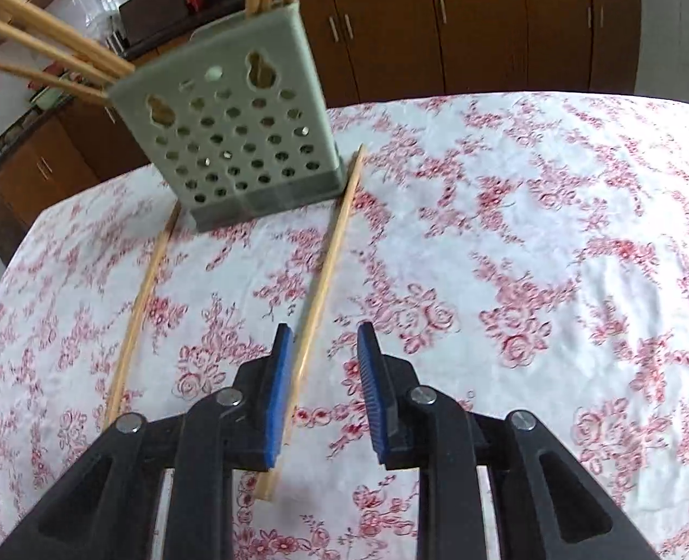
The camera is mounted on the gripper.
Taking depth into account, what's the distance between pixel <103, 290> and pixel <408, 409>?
It comes to 28.3 cm.

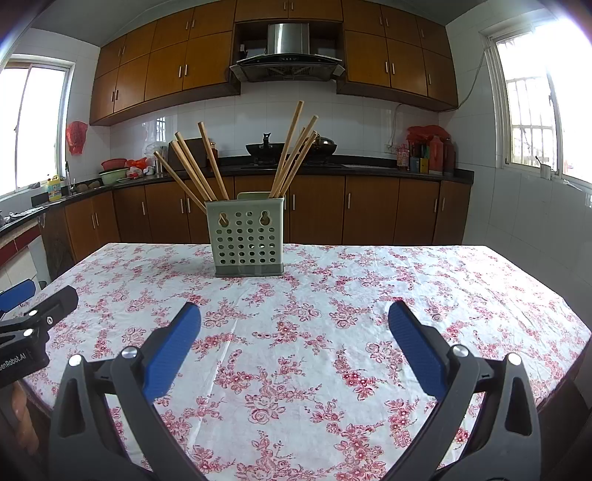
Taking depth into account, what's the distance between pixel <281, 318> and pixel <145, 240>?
It comes to 180.8 cm.

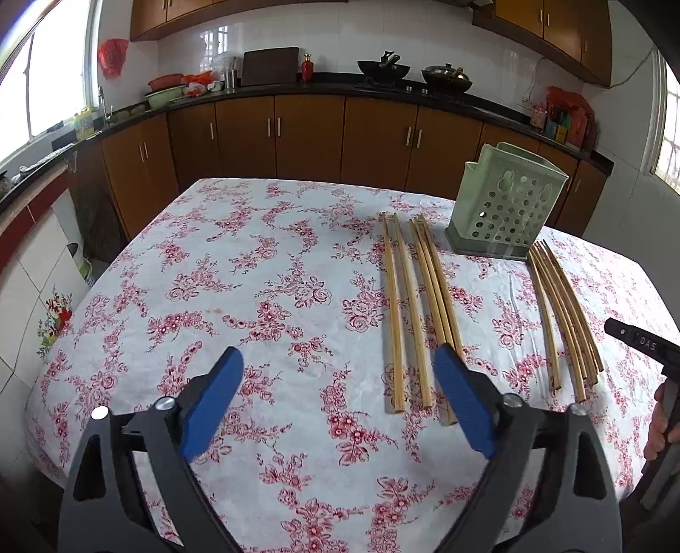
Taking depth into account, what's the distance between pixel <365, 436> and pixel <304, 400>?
It comes to 4.9 cm.

